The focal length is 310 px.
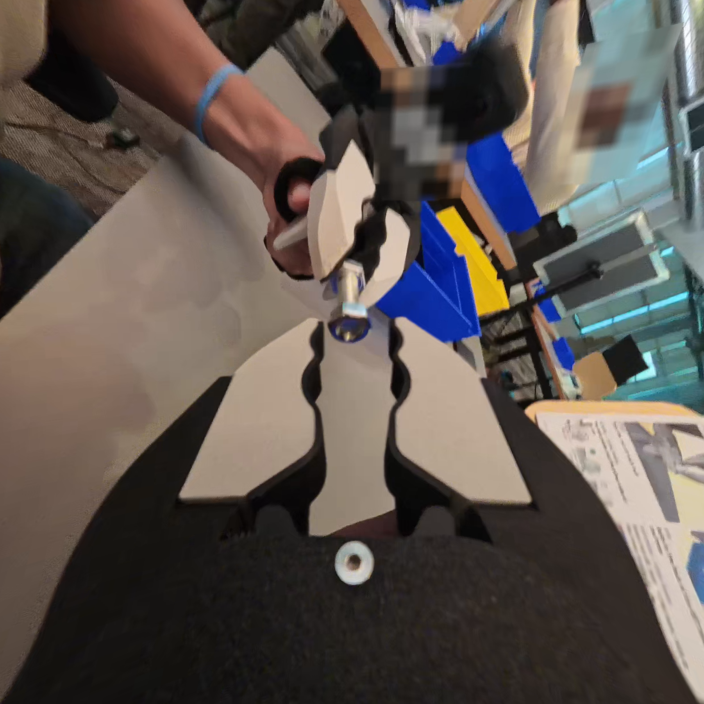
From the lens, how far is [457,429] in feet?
0.252

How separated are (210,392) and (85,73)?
404 mm

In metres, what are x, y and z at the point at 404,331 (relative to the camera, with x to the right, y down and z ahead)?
(0.019, -0.008, 0.115)

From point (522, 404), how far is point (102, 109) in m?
3.047

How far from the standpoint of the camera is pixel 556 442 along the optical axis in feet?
1.442

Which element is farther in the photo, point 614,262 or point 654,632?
point 614,262

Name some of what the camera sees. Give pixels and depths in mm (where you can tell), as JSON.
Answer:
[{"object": "yellow bin", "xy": [474, 262]}, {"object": "bolt", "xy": [350, 286], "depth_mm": 143}, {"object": "printed sheet", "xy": [652, 498], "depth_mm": 376}, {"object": "nut", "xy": [348, 321], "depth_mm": 130}]

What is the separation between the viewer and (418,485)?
68 mm

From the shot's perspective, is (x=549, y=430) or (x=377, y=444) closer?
(x=377, y=444)

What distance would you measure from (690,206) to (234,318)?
6.656 metres

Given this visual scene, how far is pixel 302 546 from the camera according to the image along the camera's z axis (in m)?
0.052

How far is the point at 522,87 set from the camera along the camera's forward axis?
17.4 centimetres

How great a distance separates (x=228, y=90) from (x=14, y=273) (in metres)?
0.268

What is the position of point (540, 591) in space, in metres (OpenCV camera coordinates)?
(0.028, 0.035, 0.047)

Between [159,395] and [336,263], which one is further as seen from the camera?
[159,395]

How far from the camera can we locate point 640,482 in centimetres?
38.9

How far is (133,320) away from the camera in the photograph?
22.9 centimetres

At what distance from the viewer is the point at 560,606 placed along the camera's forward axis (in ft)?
0.148
